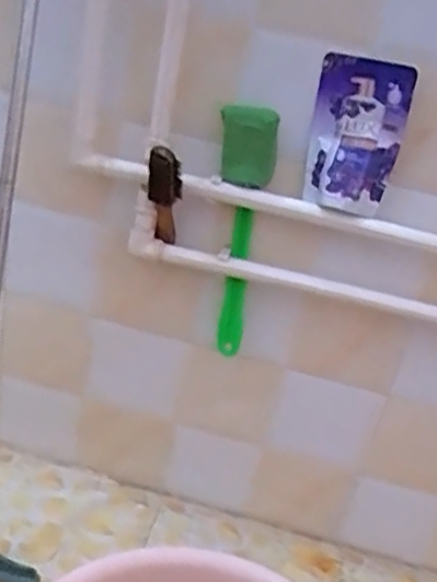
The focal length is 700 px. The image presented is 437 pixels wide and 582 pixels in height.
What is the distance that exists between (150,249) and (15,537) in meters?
0.451

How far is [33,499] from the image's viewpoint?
1.072 metres

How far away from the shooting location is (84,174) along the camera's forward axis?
0.890m

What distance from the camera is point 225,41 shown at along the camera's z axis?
33.22 inches

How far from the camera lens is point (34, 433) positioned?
1.150m

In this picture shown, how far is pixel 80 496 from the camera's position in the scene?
3.586 feet

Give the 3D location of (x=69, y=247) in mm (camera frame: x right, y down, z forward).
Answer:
(-211, -61, 994)

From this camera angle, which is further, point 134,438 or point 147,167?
point 134,438

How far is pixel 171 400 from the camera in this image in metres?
1.069

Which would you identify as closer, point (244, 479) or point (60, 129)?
point (60, 129)

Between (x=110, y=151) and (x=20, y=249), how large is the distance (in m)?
0.234

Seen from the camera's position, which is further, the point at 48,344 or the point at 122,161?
the point at 48,344

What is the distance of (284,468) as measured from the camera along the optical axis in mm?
1089

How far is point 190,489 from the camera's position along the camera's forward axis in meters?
1.132

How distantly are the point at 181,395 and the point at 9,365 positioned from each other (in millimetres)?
288

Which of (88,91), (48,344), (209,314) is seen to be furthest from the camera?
(48,344)

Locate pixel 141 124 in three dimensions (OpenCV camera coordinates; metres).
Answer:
(-0.096, -0.209, 0.883)

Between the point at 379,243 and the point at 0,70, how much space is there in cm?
51.6

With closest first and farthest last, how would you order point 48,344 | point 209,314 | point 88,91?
1. point 88,91
2. point 209,314
3. point 48,344

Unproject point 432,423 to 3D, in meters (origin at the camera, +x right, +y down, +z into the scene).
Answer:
(0.307, 0.191, 0.997)

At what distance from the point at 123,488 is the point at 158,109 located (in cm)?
60.3

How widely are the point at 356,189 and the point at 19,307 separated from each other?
0.543m

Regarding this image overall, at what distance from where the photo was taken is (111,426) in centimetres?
112.1
